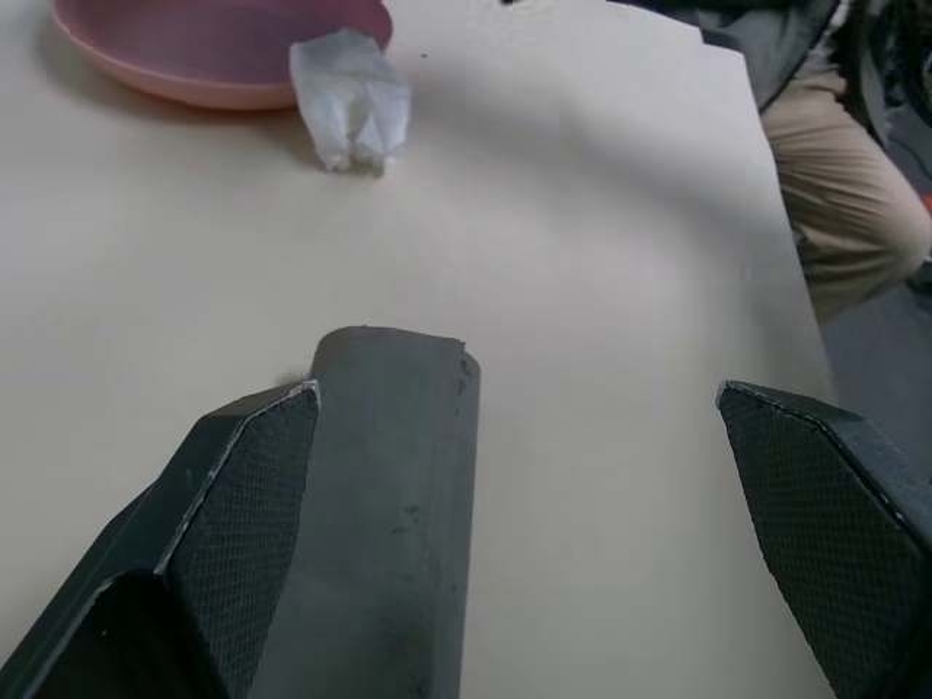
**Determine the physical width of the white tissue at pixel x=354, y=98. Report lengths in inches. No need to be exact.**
Around 2 in across.

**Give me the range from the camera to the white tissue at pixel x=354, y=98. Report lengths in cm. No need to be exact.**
Close to 29 cm.

